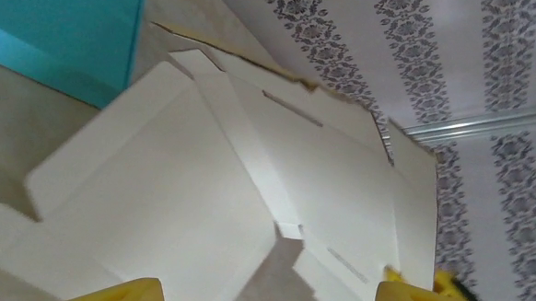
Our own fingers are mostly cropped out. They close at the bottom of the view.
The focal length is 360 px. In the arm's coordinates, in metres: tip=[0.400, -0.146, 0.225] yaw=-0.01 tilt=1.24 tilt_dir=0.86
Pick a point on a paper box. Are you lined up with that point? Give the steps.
Paper box: at (162, 218)
Going straight down, the gripper lands: left of the image
Error right in the image ≈ 0.111 m
Error up in the image ≈ 0.056 m
Image right, in the arm's axes = (cos(yaw), sin(yaw)) = (cos(-0.01), sin(-0.01)) = (1.000, -0.010)
Image up, in the arm's axes = (-sin(yaw), cos(yaw)) = (0.010, 1.000)
Move = error right × image right + error up × image up = 0.111 × (1.000, -0.010) + 0.056 × (0.010, 1.000) = (0.112, 0.055) m
Goal = tip + move = (0.400, -0.146) + (0.112, 0.055) = (0.512, -0.091) m
Distance to move = √(0.112² + 0.055²) = 0.125 m
Lined up (within 0.02 m)? 0.125 ≥ 0.02, so no
